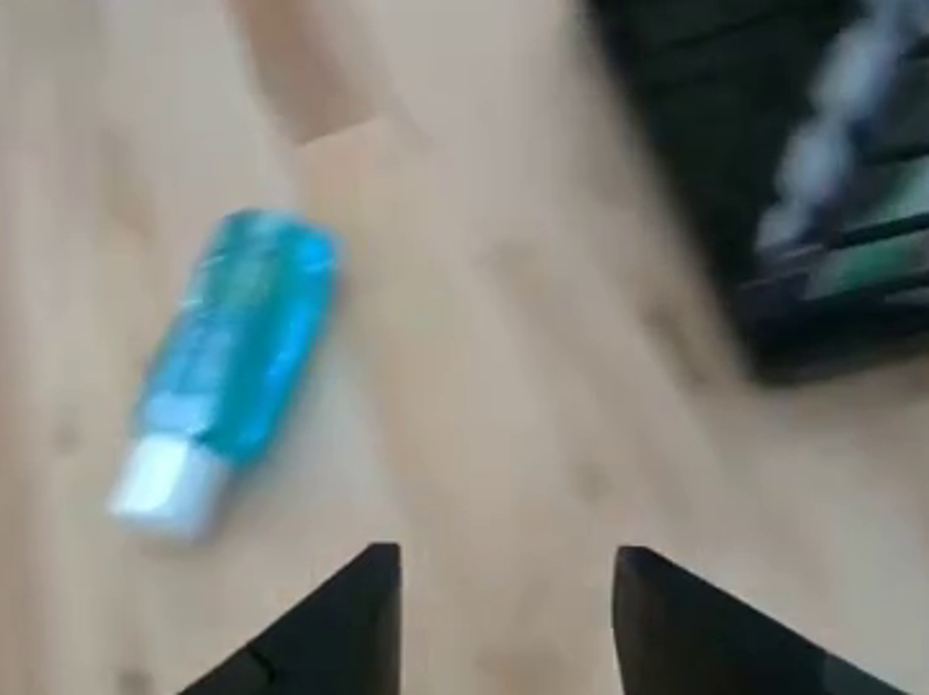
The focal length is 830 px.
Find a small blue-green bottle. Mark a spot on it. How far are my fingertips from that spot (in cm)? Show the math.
Where the fingertips would meet: at (510, 577), depth ~ 10.9 cm
Small blue-green bottle: at (232, 357), depth ~ 21.2 cm
Ahead = object depth - fingertip depth = 21.2 - 10.9 = 10.3 cm
Right of the fingertips ~ -6.1 cm
Down from the fingertips ~ -3.8 cm
Total distance = sqrt(ahead**2 + right**2 + down**2) = sqrt(10.3**2 + (-6.1)**2 + (-3.8)**2) = 12.6 cm
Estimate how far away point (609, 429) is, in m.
0.209
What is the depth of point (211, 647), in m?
0.199
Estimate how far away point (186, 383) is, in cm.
20.9
